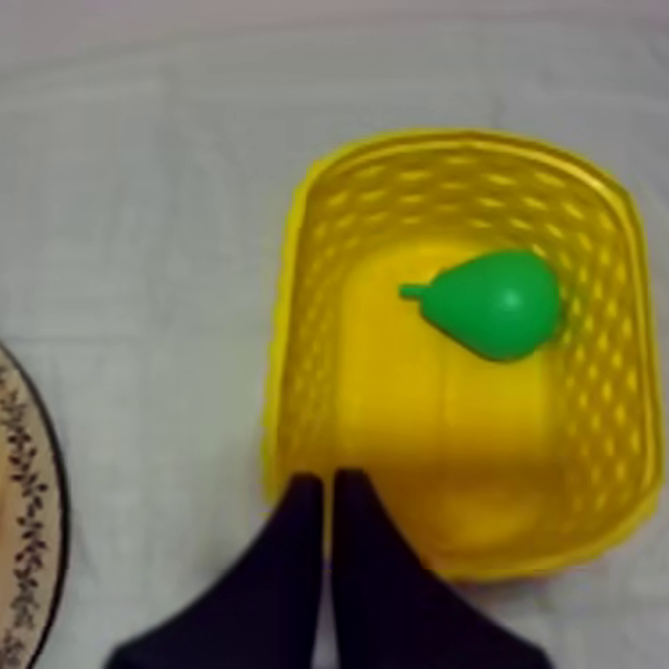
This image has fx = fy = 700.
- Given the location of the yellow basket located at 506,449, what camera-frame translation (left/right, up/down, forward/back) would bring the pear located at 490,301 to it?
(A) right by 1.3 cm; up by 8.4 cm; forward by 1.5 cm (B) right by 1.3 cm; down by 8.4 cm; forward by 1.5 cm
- B
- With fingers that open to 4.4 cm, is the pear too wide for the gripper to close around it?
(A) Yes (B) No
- A
